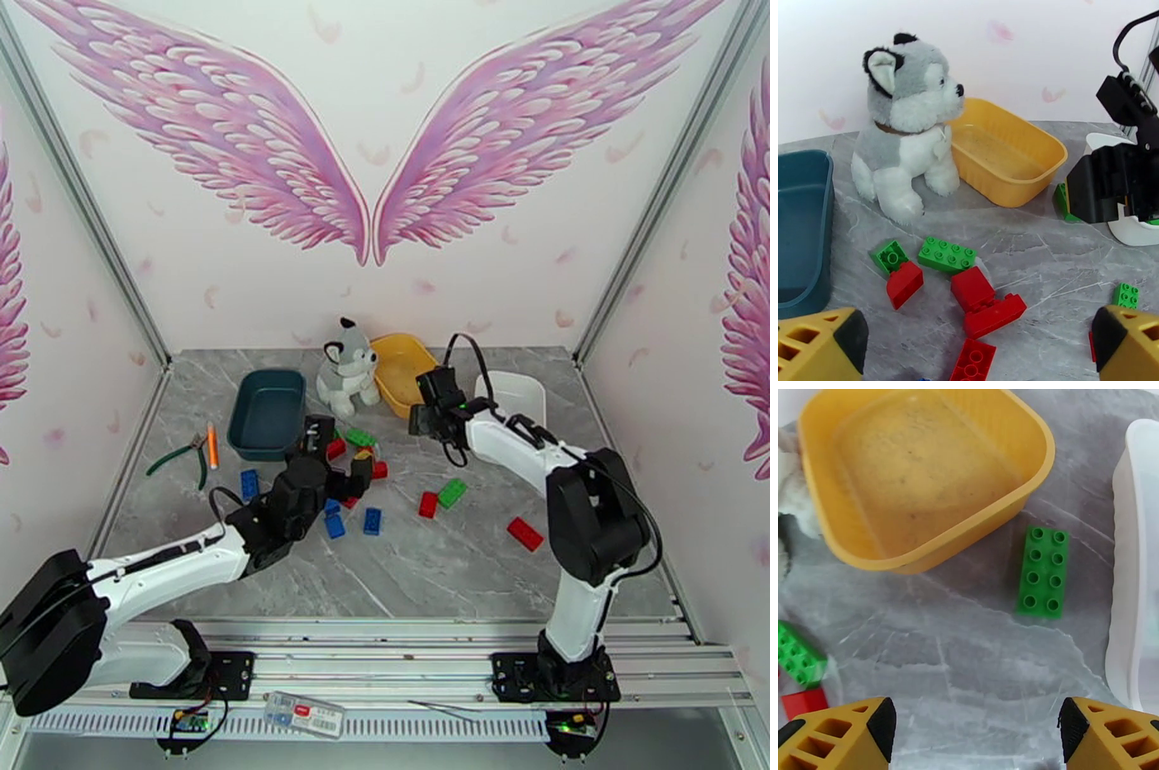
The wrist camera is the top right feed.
The gripper's remaining advance to be level with the husky @ <906, 141> is 23.7 centimeters.
To bring the tool in line with the husky @ <906, 141>, nudge it left.
